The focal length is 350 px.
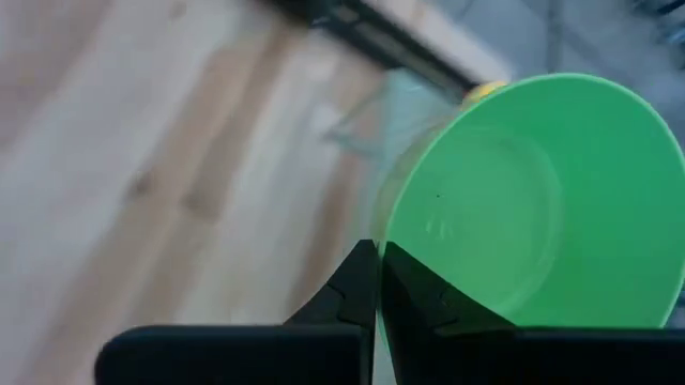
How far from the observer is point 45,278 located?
26.4 cm

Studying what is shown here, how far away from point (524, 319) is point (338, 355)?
0.490ft

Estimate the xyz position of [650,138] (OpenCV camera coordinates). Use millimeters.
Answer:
(113, -21, 127)

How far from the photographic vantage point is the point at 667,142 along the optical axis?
126 millimetres

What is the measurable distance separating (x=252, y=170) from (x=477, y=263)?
268mm

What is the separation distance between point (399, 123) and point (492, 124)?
0.159 metres

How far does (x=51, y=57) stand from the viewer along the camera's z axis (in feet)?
0.985

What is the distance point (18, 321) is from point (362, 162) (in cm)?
34.1

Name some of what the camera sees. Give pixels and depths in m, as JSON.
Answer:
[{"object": "small glossy green plastic bowl", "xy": [535, 203], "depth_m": 0.152}]

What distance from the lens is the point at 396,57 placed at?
489 mm

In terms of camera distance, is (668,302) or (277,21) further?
(277,21)

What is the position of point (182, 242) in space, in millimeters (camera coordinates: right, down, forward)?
(-150, 43, 314)

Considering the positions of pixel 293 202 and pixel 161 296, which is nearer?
pixel 161 296

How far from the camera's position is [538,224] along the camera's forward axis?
0.155 meters

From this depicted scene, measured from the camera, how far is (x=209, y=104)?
1.170ft

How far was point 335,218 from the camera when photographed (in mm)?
393

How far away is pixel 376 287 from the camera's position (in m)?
0.075

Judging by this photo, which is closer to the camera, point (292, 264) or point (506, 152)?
point (506, 152)
